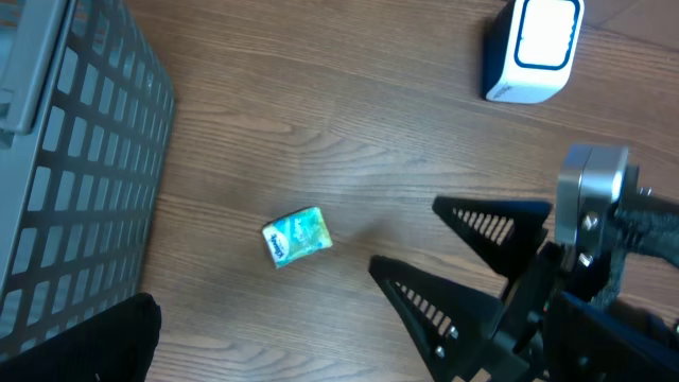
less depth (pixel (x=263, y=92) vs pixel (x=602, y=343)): pixel (x=602, y=343)
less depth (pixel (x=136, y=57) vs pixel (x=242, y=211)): pixel (x=136, y=57)
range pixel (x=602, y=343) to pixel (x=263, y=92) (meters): 0.44
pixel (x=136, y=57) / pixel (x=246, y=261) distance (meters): 0.26
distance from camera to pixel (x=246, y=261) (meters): 0.44
